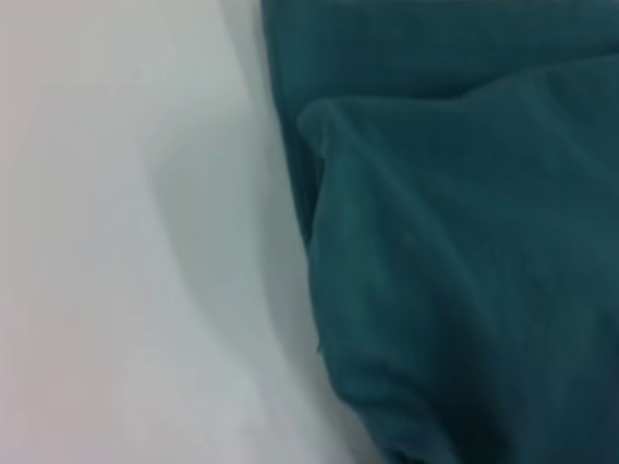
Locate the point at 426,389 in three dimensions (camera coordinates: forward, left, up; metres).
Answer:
(0.190, -0.033, -0.045)

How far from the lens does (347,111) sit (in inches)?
7.94

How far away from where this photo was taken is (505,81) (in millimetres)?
236

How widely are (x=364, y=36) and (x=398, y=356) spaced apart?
128 millimetres

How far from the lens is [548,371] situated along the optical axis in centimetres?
18.5

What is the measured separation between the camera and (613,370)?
192mm

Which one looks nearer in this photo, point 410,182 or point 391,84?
point 410,182

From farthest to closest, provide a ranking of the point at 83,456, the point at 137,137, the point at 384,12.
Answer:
1. the point at 384,12
2. the point at 137,137
3. the point at 83,456

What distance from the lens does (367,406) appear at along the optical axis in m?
0.190

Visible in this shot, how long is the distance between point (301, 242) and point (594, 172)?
103mm

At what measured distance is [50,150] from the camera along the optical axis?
21.1 centimetres

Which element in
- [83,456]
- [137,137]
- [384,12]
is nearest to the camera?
[83,456]

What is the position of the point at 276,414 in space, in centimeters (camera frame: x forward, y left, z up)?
(19.8, 1.0, -5.4)

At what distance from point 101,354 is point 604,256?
0.154 m

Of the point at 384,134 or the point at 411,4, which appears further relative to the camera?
the point at 411,4

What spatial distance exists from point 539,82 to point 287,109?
0.092 metres

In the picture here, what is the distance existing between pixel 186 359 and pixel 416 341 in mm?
67

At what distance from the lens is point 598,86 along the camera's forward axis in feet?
0.813

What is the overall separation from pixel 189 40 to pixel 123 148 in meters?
0.050

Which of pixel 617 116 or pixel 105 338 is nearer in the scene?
pixel 105 338

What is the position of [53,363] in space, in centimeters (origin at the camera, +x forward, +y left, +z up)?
(18.8, 7.1, -3.7)

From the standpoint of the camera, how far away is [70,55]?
0.225 m

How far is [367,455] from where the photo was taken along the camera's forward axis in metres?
0.201
